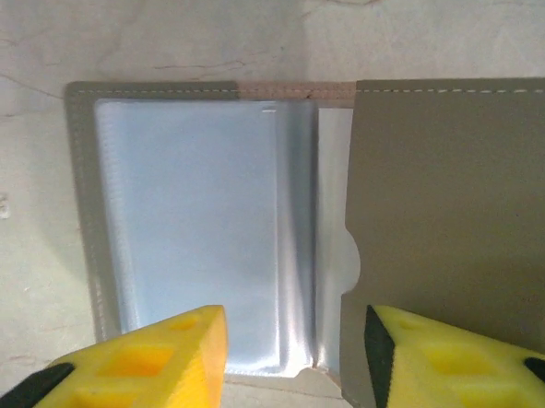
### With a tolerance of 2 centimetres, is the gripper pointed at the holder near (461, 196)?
Nope

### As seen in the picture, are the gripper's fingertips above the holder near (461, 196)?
Nope

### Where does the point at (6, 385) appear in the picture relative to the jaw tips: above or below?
Below

